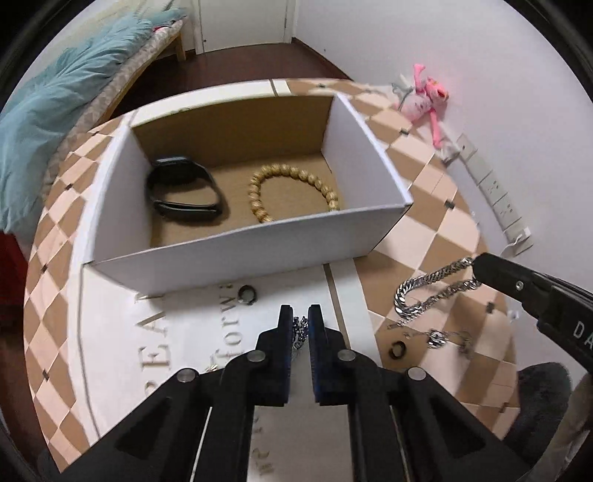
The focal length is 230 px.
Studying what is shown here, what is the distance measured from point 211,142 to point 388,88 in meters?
0.940

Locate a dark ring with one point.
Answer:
(247, 294)

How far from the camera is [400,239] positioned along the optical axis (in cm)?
18.3

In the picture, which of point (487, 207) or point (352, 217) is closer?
point (352, 217)

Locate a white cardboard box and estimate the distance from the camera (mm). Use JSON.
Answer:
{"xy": [237, 255], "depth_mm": 116}

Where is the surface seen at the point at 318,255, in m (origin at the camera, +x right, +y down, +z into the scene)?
(0.013, 0.003, 0.147)

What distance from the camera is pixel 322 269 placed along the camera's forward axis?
0.166 metres

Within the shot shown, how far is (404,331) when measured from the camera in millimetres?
151

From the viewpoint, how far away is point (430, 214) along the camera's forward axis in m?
0.198

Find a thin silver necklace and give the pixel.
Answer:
(300, 332)

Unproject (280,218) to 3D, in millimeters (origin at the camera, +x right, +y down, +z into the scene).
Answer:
(-14, -26, 178)

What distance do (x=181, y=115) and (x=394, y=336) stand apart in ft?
0.765

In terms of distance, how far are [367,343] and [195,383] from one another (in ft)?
0.392

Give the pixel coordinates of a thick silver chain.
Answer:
[426, 292]

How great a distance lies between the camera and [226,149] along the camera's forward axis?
181 mm

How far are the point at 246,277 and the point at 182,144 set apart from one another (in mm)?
126

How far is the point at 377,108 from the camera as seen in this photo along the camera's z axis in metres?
0.273

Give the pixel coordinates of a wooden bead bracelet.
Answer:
[292,192]

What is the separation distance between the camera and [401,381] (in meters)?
0.068

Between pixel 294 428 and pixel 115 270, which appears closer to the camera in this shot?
pixel 115 270

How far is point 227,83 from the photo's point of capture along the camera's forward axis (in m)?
1.078

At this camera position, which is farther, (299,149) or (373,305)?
(299,149)

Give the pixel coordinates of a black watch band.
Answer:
(183, 192)
